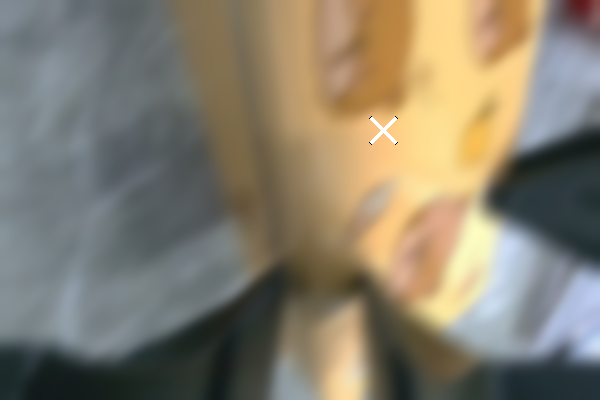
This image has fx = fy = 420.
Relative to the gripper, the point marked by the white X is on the right.
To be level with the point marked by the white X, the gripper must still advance 19 millimeters.
